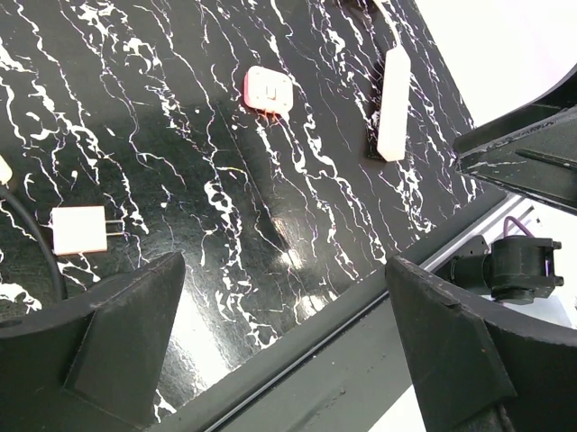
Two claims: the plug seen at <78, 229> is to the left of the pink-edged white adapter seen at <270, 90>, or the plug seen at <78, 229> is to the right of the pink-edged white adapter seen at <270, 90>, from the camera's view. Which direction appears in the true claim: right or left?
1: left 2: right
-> 1
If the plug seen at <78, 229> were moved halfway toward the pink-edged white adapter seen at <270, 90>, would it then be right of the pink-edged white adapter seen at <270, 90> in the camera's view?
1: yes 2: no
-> 2
